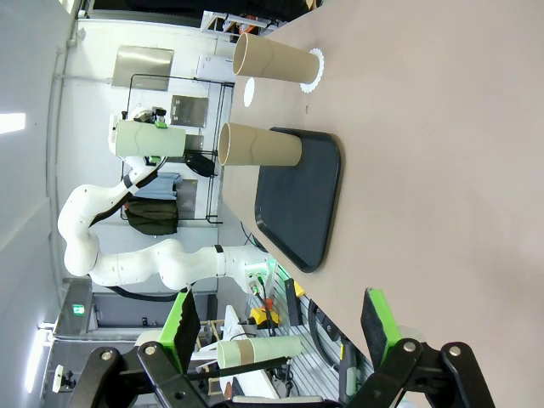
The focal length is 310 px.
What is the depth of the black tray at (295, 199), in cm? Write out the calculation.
True size ≈ 26.3 cm
Edge pixels: (287, 255), (305, 131)
Apparent size = √((305 − 287)² + (255 − 131)²) = 125 px
Distance = focal length × true size ÷ apparent size = 310 × 26.3 ÷ 125 = 65.2 cm
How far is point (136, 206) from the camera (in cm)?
392.0
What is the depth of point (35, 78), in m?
2.424
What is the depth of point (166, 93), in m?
3.844
